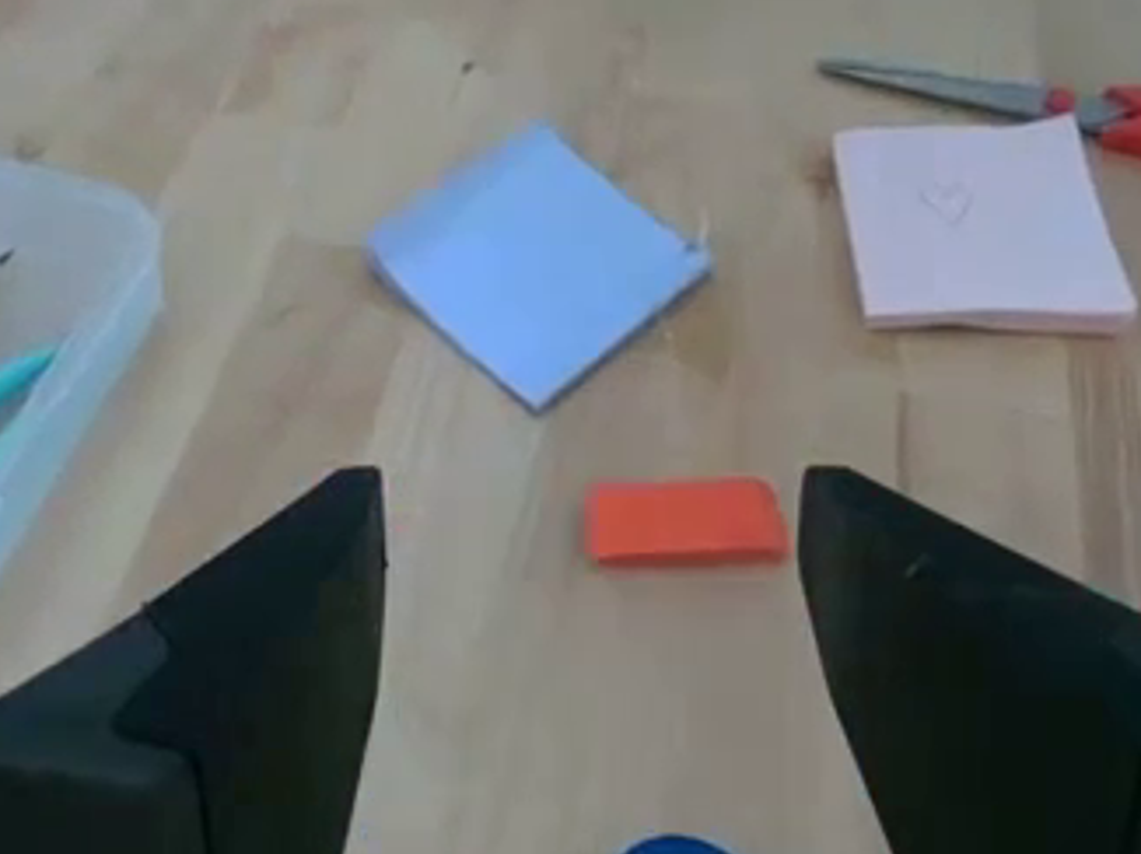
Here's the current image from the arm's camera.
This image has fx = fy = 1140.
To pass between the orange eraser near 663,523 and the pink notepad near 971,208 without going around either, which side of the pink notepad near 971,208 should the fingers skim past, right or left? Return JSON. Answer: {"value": "left"}
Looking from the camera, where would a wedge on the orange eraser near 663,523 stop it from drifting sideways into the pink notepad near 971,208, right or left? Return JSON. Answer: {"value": "right"}
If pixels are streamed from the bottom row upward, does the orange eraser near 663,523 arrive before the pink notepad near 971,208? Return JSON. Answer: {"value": "yes"}
